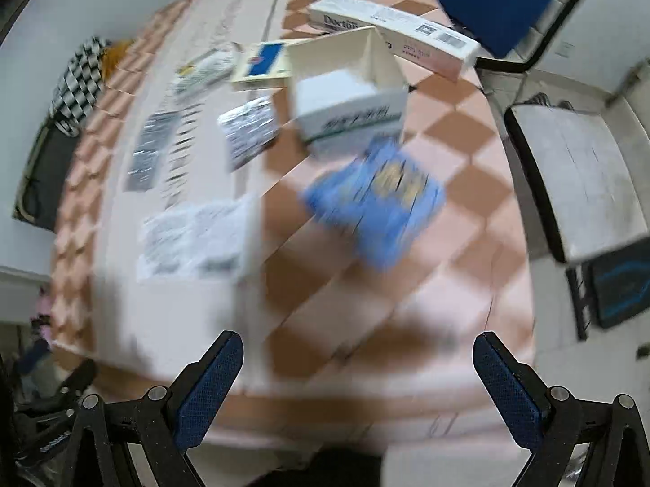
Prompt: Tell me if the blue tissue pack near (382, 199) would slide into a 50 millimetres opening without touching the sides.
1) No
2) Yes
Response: 1

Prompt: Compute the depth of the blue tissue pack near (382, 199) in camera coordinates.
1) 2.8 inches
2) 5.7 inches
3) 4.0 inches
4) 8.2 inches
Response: 4

